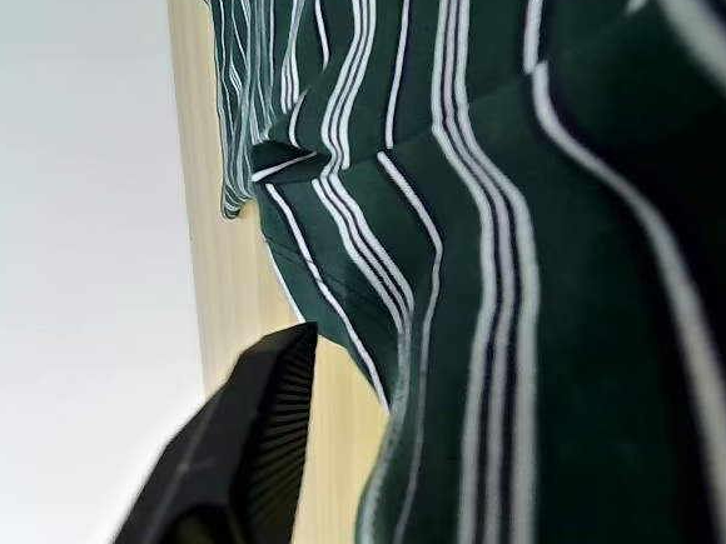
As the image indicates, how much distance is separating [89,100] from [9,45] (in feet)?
0.33

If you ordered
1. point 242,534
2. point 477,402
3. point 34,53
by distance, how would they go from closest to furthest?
point 242,534, point 477,402, point 34,53

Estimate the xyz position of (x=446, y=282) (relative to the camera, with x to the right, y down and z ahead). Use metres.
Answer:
(0.020, 0.002, 0.092)

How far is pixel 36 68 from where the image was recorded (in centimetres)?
49.6

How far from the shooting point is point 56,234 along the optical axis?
0.53 meters

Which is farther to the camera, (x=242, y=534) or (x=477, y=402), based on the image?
(x=477, y=402)

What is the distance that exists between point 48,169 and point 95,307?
19.6 centimetres

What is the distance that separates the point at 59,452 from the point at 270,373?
0.69 meters

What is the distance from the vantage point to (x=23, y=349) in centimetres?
51.4

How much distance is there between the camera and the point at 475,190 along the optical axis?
0.295 ft

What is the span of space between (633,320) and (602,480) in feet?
0.09

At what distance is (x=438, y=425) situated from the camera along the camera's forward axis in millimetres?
82

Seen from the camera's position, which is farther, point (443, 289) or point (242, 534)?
point (443, 289)

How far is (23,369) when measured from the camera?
515 millimetres

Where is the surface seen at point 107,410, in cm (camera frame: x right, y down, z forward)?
(-39.2, 21.3, 57.7)

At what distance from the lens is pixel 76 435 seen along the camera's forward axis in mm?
557

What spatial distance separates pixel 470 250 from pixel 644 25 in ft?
0.17

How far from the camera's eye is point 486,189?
0.09 m

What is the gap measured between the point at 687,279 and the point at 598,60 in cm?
4.7

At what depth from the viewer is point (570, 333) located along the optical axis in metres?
0.07

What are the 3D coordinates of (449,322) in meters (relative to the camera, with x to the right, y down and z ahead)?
(0.020, 0.012, 0.087)

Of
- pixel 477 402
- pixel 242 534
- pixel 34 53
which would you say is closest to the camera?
pixel 242 534

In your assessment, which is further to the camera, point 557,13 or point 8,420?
point 8,420
